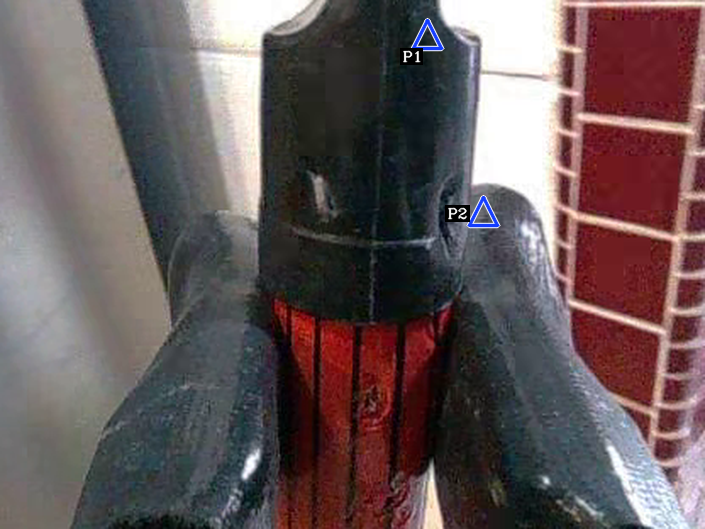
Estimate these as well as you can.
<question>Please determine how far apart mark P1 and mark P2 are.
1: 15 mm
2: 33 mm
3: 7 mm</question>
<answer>2</answer>
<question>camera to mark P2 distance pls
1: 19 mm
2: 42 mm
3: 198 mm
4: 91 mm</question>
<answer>4</answer>
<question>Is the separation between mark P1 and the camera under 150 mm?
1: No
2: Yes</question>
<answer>2</answer>
